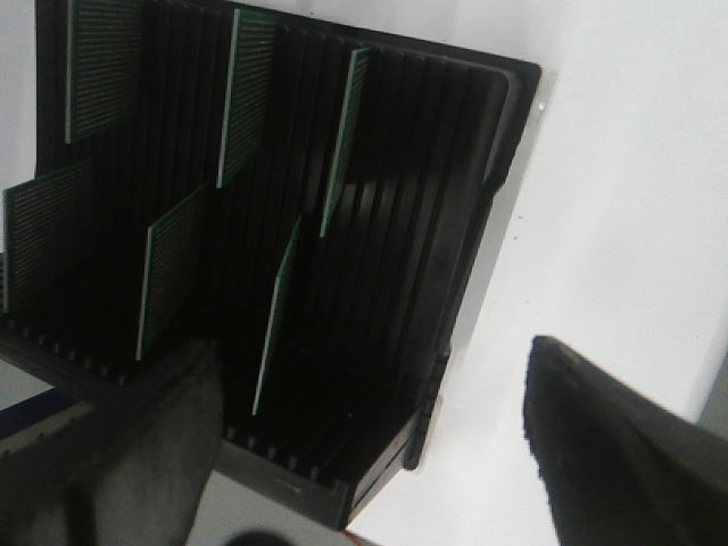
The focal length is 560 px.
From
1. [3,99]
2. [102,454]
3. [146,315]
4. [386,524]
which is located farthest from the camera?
[3,99]

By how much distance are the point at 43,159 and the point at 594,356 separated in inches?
12.45

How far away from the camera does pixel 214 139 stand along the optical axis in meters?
0.283

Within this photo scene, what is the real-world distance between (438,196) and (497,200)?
3.6cm

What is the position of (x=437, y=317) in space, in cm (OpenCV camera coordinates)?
(3.4, 3.3, 25.9)

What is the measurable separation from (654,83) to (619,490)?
0.206 metres

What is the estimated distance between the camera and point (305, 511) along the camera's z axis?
216mm

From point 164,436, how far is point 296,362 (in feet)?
0.636

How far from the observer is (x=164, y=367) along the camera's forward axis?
0.097m

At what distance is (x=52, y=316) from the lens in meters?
0.269

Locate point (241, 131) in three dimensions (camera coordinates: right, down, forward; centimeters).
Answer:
(-5.0, -4.7, 22.5)

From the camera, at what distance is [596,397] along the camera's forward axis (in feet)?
0.286

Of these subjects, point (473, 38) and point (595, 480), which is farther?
point (473, 38)

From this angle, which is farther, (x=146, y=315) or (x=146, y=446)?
(x=146, y=315)

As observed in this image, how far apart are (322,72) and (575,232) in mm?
137

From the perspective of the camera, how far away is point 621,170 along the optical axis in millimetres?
246

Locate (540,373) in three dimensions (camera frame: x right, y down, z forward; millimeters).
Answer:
(33, 24, 106)

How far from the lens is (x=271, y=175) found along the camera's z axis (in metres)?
0.276

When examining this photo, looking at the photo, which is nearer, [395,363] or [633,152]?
[633,152]

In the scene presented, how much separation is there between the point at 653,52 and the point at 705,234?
0.261 feet

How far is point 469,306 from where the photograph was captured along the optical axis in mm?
279

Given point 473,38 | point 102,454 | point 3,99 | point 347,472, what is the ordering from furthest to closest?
1. point 3,99
2. point 473,38
3. point 347,472
4. point 102,454

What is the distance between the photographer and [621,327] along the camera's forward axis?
0.256m
